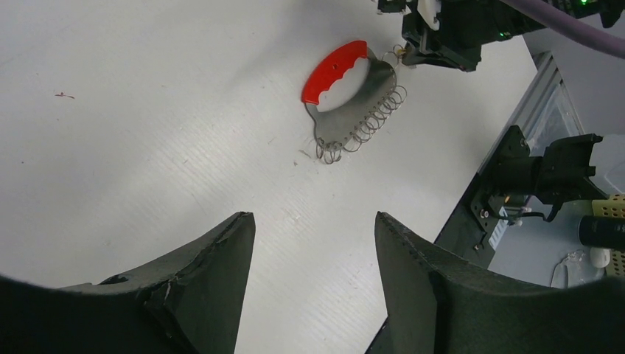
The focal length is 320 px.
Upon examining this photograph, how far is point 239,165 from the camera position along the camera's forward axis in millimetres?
319

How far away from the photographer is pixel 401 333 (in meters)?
0.10

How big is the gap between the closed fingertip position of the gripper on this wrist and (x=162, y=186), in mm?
192

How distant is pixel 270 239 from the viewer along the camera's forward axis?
0.34m

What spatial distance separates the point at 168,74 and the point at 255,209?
0.15 metres

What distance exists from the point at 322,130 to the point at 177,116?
155 mm

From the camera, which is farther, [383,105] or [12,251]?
[383,105]

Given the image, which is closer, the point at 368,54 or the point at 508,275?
the point at 368,54

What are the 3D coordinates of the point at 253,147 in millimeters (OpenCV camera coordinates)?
(-65, -34, 327)

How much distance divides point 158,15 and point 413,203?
0.37 meters

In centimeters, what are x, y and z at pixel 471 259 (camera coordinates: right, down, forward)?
(24.7, 12.7, 51.1)

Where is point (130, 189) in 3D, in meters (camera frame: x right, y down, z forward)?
(-0.160, 0.008, 0.271)

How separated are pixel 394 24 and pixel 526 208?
1.303 ft

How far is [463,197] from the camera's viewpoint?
1.646ft

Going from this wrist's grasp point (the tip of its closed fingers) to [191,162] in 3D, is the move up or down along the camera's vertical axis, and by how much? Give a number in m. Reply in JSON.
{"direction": "up", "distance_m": 0.035}

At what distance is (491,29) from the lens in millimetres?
271

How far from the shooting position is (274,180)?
33.8 centimetres

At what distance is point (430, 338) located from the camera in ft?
0.25

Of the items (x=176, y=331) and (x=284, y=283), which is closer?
(x=176, y=331)

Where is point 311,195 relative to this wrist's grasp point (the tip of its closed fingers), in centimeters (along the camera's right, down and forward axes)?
(-0.5, -0.2, 21.1)

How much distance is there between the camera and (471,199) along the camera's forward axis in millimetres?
505

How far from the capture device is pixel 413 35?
298 millimetres

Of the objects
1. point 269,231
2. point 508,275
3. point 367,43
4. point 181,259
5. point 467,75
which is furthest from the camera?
point 508,275

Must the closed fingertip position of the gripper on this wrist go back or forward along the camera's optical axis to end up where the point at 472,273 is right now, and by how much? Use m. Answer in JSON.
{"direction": "back", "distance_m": 0.072}

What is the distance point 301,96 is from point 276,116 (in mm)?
40

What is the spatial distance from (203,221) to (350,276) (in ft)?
0.61

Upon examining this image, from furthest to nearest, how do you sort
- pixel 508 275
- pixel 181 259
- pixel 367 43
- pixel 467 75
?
pixel 508 275, pixel 467 75, pixel 367 43, pixel 181 259
